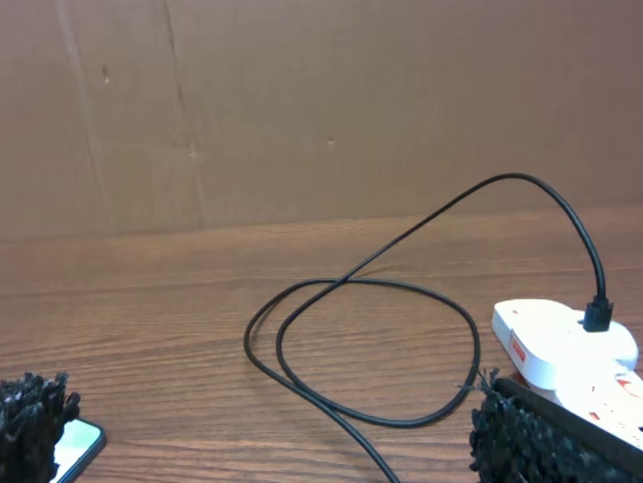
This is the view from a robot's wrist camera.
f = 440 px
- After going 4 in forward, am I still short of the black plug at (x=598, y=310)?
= Yes
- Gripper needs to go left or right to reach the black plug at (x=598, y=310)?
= right
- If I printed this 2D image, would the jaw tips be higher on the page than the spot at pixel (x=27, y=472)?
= Yes
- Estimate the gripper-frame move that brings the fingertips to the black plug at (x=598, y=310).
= 8.0 in to the right; 3.3 in down; 6.3 in forward
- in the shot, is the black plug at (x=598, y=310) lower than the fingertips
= No
